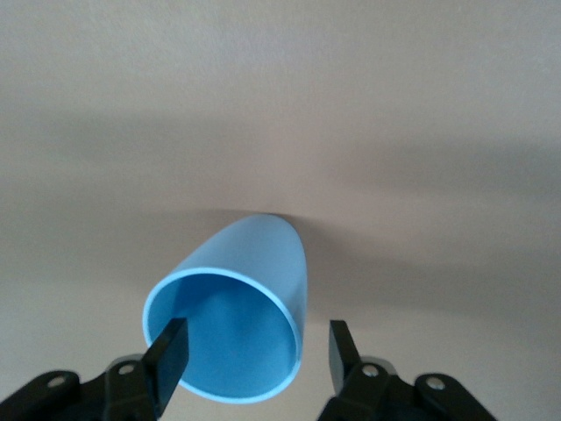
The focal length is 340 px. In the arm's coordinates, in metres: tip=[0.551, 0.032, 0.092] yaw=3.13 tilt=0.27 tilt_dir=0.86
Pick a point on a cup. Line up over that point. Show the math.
Cup: at (238, 289)
Spot straight below the gripper: (289, 250)
Error right in the picture ≈ -0.027 m
Error up in the picture ≈ -0.007 m
Picture right, in the arm's axes = (cos(yaw), sin(yaw)) = (cos(3.13), sin(3.13)) = (-1.000, 0.012)
Picture up, in the arm's axes = (-sin(yaw), cos(yaw)) = (-0.012, -1.000)
Move = error right × picture right + error up × picture up = -0.027 × (-1.000, 0.012) + (-0.007) × (-0.012, -1.000) = (0.027, 0.007) m
Target = tip + move = (0.551, 0.032) + (0.027, 0.007) = (0.578, 0.039) m
Length of the move = √(0.027² + 0.007²) = 0.028 m
Lined up to begin with (within 0.02 m)? 0.028 ≥ 0.02, so no
